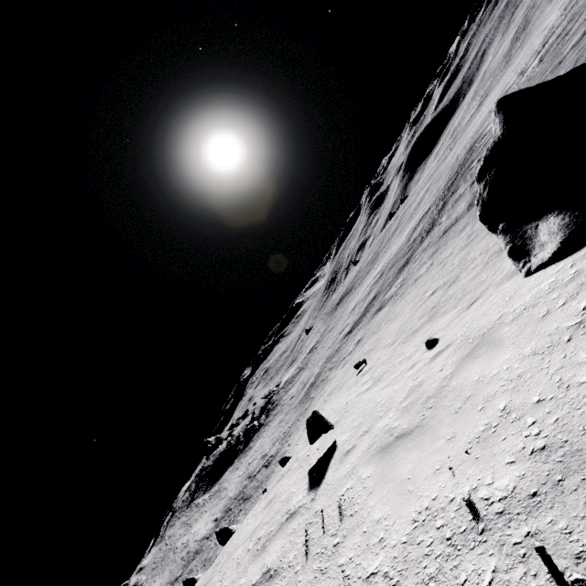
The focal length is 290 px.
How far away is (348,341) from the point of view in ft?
72.4

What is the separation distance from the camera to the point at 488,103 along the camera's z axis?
25062 millimetres

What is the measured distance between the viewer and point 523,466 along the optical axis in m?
2.12

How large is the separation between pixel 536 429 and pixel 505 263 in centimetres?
584

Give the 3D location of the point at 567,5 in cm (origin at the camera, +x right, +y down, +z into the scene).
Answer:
(1691, -1775, 1806)

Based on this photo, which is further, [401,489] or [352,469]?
[352,469]

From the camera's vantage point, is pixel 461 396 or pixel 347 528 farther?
pixel 461 396

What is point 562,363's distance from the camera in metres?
2.60

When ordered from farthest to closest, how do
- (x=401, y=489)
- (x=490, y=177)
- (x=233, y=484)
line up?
(x=233, y=484) > (x=490, y=177) > (x=401, y=489)

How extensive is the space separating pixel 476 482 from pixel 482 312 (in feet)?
12.1

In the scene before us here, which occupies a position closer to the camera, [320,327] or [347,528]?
[347,528]

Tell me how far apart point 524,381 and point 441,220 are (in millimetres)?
17401

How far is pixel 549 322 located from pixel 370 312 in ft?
59.2

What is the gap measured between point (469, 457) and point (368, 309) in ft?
67.5

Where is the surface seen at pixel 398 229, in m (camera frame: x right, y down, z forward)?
(11.91, -7.17, 33.00)

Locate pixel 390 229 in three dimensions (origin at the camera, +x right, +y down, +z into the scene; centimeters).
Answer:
(1311, -856, 3941)

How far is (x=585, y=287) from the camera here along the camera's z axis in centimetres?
315

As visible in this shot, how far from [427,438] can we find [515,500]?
60.1 inches

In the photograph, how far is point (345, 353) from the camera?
19.6 m

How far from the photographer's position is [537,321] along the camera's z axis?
11.2 ft

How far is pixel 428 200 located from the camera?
85.5ft

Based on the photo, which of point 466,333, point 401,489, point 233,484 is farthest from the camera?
point 233,484

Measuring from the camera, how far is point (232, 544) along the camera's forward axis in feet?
25.3
